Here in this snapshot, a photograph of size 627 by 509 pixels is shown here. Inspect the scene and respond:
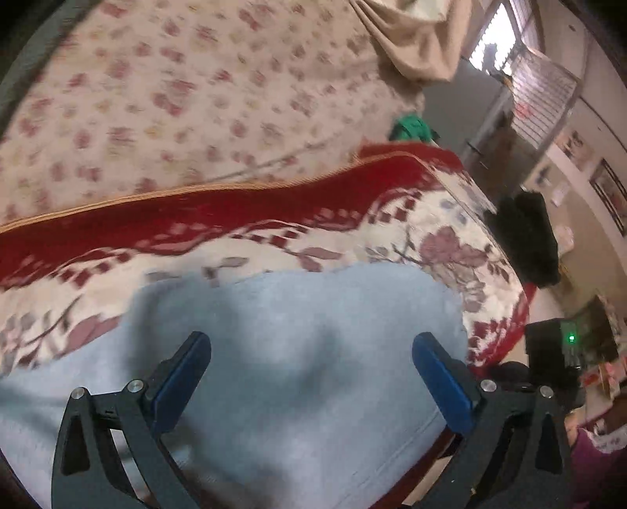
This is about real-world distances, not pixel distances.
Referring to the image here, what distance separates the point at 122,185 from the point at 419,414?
454 mm

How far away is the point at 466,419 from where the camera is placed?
0.182 feet

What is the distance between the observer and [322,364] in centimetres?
18.4

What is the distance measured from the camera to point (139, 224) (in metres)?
0.279

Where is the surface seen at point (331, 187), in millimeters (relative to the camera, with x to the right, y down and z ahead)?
(41, -157, 477)

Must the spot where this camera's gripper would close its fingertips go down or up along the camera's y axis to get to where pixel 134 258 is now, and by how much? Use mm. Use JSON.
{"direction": "up", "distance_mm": 41}

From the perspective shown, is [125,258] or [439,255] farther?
[439,255]

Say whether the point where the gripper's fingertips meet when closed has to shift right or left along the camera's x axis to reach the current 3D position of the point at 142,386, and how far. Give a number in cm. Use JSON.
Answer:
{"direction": "left", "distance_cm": 6.0}

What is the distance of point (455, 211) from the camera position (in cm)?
43.0

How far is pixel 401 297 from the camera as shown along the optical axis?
0.254 metres

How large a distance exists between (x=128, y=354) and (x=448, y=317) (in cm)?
31.8

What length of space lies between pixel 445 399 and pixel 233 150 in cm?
41.1

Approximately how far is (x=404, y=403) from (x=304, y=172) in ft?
1.394

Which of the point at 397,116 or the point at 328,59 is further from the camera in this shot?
the point at 397,116

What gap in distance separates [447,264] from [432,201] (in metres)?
0.140

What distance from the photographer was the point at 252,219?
371mm

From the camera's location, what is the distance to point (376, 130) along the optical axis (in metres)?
0.540

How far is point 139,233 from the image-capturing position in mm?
271

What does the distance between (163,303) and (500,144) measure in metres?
1.348

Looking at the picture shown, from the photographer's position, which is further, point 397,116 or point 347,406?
point 397,116

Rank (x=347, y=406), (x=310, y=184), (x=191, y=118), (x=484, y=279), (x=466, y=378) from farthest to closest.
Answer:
(x=310, y=184) > (x=484, y=279) > (x=191, y=118) > (x=347, y=406) > (x=466, y=378)

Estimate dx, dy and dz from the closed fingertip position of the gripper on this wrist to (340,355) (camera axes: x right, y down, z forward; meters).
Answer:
(0.025, 0.043, 0.062)

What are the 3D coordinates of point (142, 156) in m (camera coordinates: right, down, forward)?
(-0.246, -0.157, 0.263)

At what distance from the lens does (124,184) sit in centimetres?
25.9

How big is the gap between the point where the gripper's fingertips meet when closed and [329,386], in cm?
7.5

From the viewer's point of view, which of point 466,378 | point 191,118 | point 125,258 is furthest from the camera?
point 191,118

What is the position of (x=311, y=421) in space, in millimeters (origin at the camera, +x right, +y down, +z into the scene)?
(0, 113, 148)
